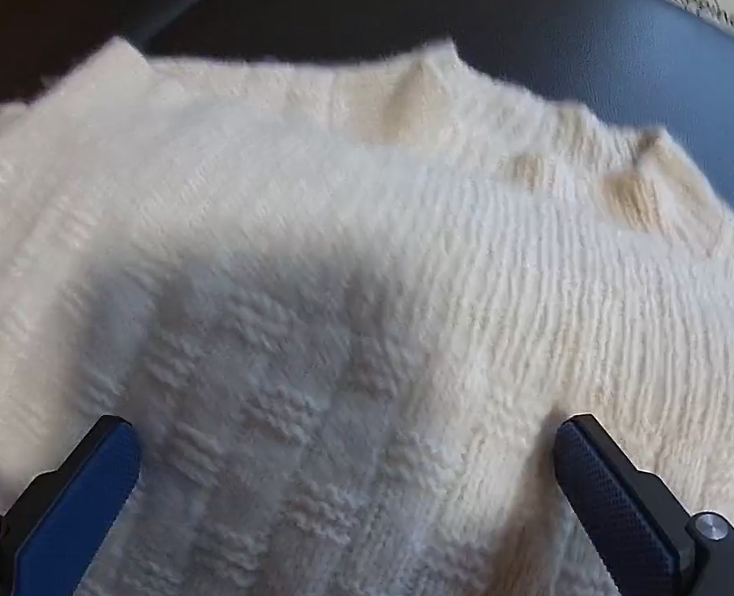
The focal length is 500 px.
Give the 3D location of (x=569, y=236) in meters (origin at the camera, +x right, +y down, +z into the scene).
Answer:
(0.065, -0.019, 0.150)

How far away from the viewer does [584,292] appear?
0.461 ft

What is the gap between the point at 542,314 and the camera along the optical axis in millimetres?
137

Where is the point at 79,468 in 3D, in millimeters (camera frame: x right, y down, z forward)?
(-60, 37, 89)

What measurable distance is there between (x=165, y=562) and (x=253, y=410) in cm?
5.0

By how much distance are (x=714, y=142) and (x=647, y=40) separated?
0.292ft

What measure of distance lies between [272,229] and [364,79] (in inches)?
4.09

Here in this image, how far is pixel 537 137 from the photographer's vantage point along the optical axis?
0.639 feet

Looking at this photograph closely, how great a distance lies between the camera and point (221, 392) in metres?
0.13

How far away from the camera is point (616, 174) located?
18.4 centimetres

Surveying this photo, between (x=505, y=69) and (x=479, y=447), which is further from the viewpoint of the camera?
(x=505, y=69)

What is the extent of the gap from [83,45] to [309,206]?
266 mm

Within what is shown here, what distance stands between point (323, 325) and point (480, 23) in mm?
226

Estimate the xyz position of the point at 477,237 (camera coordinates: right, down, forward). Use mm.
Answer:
(33, -18, 147)

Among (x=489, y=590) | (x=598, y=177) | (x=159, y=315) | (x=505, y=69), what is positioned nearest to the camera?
(x=489, y=590)

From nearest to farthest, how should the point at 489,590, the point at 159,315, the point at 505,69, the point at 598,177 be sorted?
the point at 489,590 → the point at 159,315 → the point at 598,177 → the point at 505,69

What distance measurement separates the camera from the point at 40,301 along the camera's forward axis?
0.457 feet

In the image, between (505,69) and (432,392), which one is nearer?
(432,392)

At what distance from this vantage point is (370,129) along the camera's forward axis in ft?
0.63

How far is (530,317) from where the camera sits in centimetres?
13.7

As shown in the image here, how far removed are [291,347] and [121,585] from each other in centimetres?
8.5

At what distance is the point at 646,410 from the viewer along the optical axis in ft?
0.40
